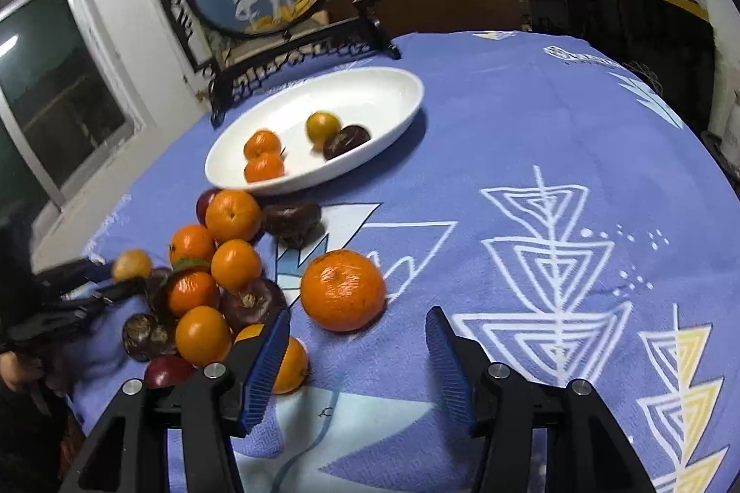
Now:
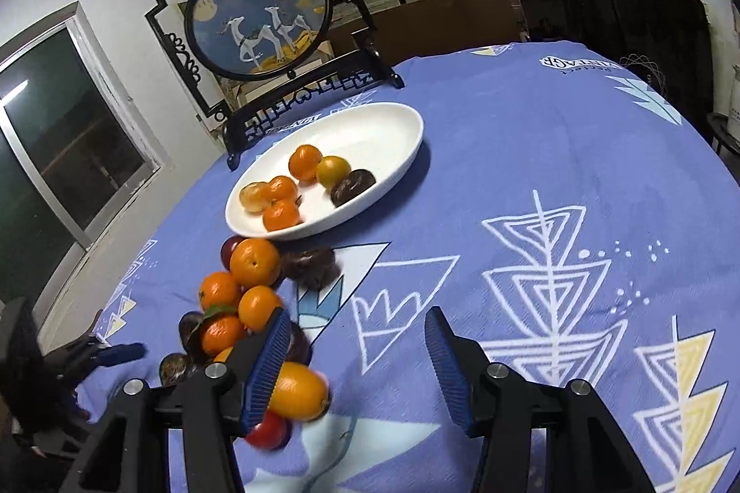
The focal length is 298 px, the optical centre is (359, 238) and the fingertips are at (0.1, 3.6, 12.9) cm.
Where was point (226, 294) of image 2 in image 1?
[198, 249]
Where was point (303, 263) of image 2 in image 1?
[285, 216]
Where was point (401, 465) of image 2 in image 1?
[390, 449]
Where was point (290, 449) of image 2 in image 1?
[263, 426]
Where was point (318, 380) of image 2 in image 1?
[297, 349]
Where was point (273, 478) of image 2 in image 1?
[244, 460]
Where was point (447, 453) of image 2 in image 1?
[440, 436]
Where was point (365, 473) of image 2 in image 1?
[349, 457]
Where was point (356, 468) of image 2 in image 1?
[338, 451]
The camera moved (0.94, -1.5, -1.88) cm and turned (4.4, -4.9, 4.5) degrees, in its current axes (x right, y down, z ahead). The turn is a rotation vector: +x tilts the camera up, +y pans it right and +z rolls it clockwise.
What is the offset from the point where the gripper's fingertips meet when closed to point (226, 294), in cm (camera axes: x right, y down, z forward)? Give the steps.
Same point in image 1: (198, 249)
Lens distortion: too large to triangulate
Depth ~ 23.5 cm
Right of the camera ~ -11.5 cm
Down from the camera ~ 4.9 cm
From the fingertips = (right, down, depth) - fingertips = (-11.5, 4.9, 23.5) - (0.1, 3.6, 12.9) = (-11.6, 1.3, 10.6) cm
Between the fingers? no
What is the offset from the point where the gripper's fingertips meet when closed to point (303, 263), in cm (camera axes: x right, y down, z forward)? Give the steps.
Same point in image 1: (285, 216)
Lens distortion: small
With the camera's turn undone = (285, 216) rotated by (-4.4, 4.9, -4.5) degrees = (311, 244)
Disparity in y = 244 - 263 = -19 px
Pixels from centre = 244 - 238 = 6 px
Depth = (focal length * move down - pixels from centre * move ahead) / disparity = (298 * (-1.5) - 6 * (-1.88)) / (-19) = (-447 - (-11.28)) / (-19) = -435.72 / (-19) = 22.9 cm
Right of the camera = (x - centre x) * depth / focal length = (303 - 359) * 22.9 / 298 = -4.3 cm
Down from the camera = (y - centre y) * depth / focal length = (263 - 238) * 22.9 / 298 = 1.9 cm
From the fingertips = (right, down, depth) - fingertips = (-4.3, 1.9, 22.9) - (0.1, 3.6, 12.9) = (-4.4, -1.7, 10.0) cm
Between the fingers? no
